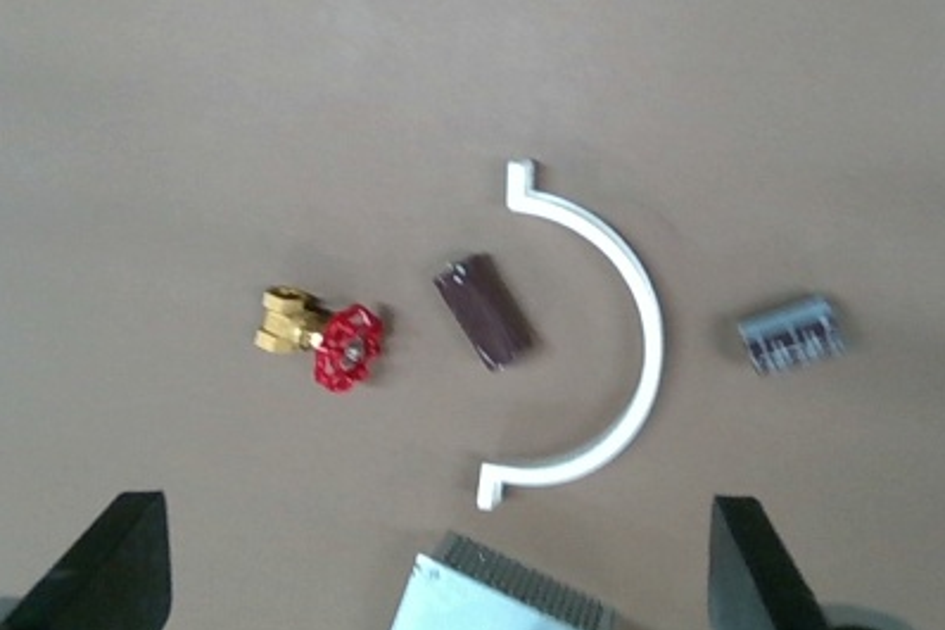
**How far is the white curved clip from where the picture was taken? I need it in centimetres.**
About 51.1 cm from the camera.

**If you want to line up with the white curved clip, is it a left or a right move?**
Looks like right.

